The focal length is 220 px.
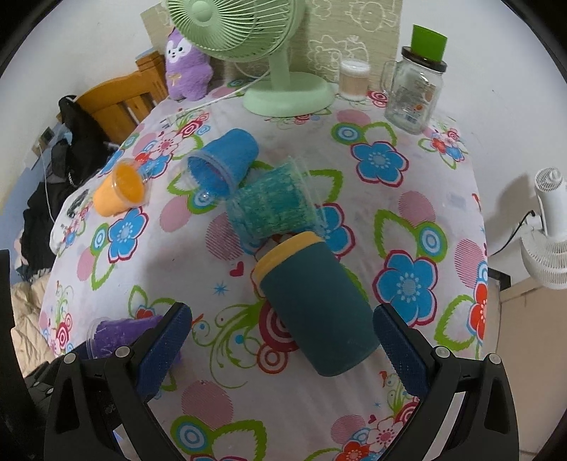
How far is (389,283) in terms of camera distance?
19.9 cm

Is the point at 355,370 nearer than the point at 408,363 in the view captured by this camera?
No

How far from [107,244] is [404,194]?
0.428m

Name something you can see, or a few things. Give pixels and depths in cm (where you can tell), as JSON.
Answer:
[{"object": "orange cup", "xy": [119, 193], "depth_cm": 23.1}, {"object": "purple cup", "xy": [121, 335]}, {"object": "speckled teal cup", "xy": [271, 207], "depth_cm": 18.4}, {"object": "blue cup", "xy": [225, 161], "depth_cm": 20.8}]

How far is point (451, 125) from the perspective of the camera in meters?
0.296

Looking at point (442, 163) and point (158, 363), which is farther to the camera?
point (442, 163)

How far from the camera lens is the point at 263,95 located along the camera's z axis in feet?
1.076

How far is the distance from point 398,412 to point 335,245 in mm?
192

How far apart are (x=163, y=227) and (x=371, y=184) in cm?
27.2

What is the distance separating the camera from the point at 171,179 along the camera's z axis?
291 mm

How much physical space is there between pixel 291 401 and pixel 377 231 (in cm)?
19.6

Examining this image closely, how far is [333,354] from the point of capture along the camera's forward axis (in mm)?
137

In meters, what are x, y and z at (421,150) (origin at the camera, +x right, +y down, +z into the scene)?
(0.218, -0.145, 0.269)

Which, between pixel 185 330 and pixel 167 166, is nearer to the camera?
pixel 185 330

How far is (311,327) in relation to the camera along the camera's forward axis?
0.485 ft

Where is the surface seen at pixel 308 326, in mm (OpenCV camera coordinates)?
(19, 60, 149)

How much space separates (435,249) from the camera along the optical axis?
0.206 m

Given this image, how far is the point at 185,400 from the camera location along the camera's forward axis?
16.8 cm
